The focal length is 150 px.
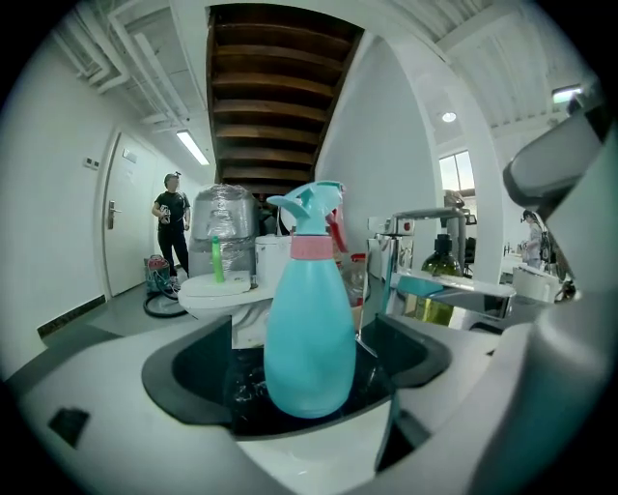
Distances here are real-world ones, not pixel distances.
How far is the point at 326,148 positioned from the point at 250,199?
1.34 m

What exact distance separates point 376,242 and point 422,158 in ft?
2.62

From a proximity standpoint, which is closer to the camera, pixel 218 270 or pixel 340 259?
pixel 218 270

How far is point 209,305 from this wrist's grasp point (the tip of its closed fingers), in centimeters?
72.8

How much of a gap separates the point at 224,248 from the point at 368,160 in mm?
1288

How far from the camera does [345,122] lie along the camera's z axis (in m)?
1.24

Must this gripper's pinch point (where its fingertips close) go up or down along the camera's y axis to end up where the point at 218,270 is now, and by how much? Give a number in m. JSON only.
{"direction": "down", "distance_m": 0.063}

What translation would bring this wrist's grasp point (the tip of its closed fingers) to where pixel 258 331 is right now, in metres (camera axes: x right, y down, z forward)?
(-0.330, 0.474, 0.702)

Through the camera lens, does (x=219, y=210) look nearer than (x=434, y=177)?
No

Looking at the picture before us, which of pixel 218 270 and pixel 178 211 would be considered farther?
pixel 178 211

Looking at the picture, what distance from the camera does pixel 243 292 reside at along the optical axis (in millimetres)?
681

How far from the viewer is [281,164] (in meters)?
1.74

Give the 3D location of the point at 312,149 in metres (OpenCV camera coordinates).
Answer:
(0.034, -1.226, 1.625)

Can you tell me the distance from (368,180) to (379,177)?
0.440 feet

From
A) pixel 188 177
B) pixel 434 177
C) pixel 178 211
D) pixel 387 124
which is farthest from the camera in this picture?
pixel 188 177

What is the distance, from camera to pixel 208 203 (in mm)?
925

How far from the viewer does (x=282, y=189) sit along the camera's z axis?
2058 mm

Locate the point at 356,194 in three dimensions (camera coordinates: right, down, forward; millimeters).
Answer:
(408, -454, 1190)

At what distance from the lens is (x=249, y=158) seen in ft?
4.85

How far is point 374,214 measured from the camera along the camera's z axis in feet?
3.26

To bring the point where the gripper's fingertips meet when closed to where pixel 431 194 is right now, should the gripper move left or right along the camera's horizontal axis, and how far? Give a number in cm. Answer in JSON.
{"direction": "right", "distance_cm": 58.5}

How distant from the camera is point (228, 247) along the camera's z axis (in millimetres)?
996

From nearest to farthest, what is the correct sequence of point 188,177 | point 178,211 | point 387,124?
1. point 387,124
2. point 178,211
3. point 188,177

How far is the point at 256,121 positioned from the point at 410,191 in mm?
1621

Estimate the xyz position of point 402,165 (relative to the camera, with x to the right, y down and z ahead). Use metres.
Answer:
(0.546, -0.481, 0.710)

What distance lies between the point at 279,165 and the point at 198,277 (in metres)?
1.65

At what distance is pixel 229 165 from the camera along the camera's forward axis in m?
1.60
